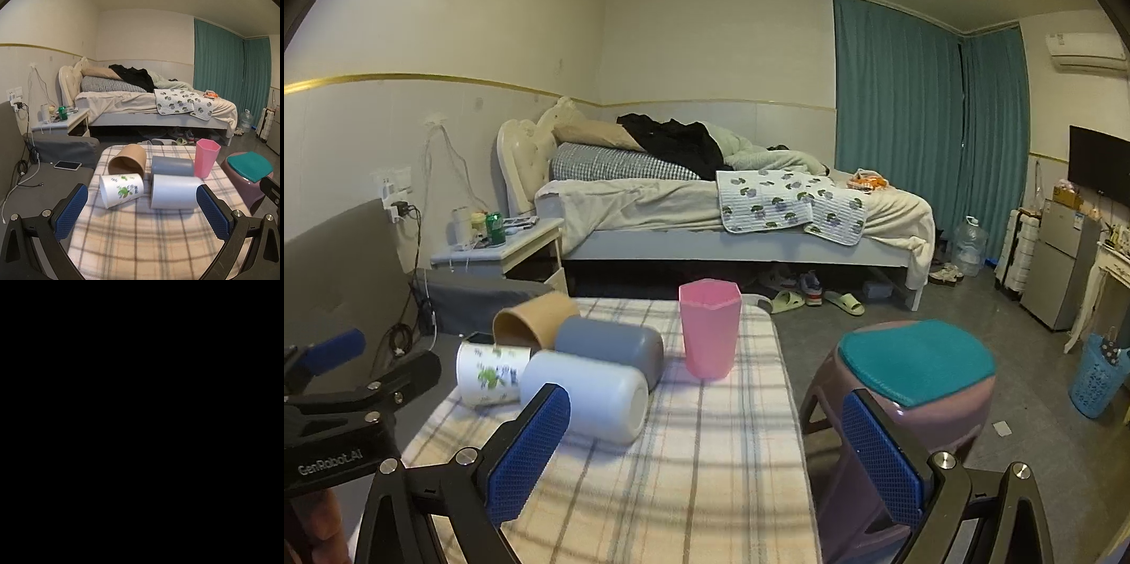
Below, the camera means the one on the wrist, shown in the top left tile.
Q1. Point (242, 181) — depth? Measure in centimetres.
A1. 38.1

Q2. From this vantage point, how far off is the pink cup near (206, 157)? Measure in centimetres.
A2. 30.5

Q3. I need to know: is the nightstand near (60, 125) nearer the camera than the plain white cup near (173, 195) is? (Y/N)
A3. N

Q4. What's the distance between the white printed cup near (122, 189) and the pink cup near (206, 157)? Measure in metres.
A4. 0.220

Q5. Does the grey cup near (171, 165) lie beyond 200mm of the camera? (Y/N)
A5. Y

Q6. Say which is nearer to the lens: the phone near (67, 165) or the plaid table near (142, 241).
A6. plaid table

